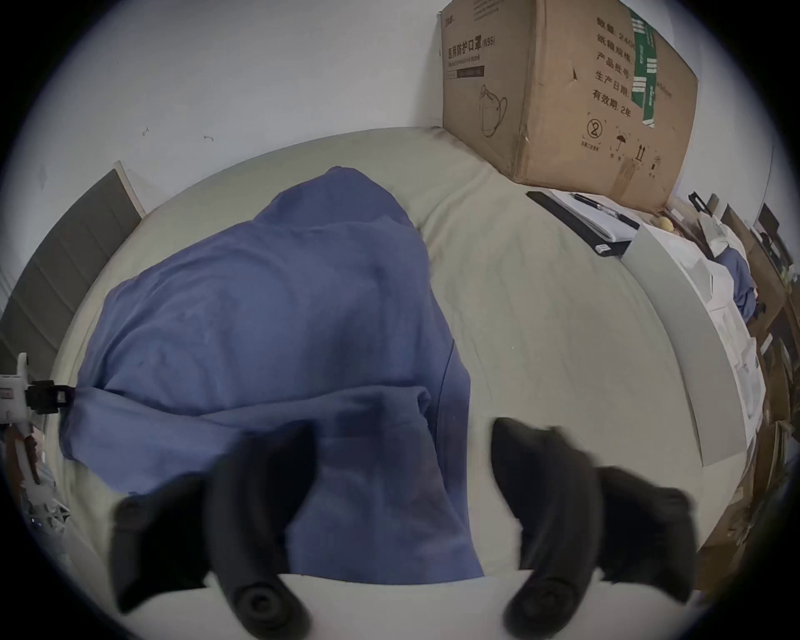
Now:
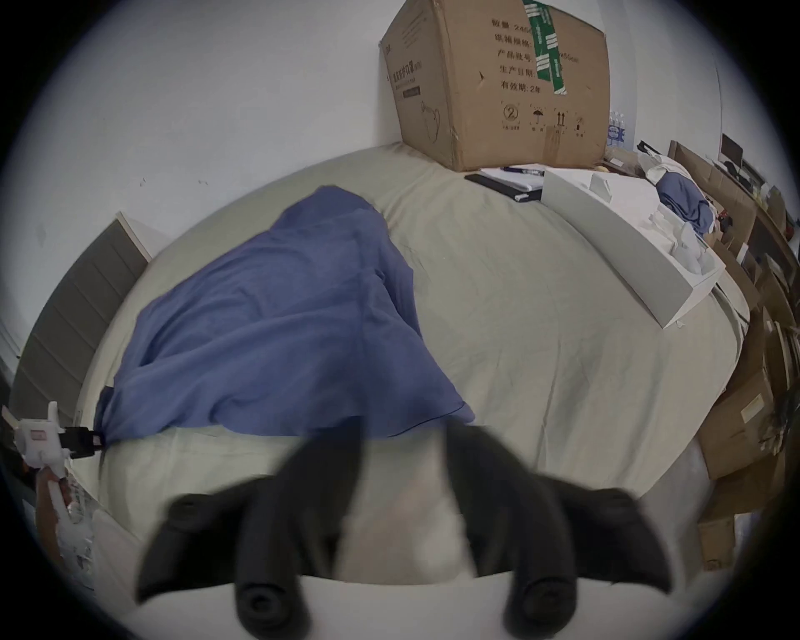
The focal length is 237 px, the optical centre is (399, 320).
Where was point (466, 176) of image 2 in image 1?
[529, 194]
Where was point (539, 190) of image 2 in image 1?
[623, 244]
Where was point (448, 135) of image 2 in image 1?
[515, 134]
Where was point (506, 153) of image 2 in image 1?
[576, 175]
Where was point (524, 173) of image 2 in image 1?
[600, 210]
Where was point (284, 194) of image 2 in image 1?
[292, 166]
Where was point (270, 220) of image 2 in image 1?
[265, 200]
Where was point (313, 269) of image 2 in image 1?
[301, 322]
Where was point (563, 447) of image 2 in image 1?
out of view
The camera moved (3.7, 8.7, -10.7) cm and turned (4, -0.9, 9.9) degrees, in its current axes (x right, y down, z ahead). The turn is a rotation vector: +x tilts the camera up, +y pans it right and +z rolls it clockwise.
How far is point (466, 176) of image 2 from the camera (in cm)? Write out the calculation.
Match in image 1: (529, 194)
Lens distortion: too large to triangulate
Depth ~ 42.2 cm
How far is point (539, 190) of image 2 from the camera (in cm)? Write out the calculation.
Match in image 1: (623, 244)
Lens distortion: too large to triangulate
Depth ~ 32.4 cm
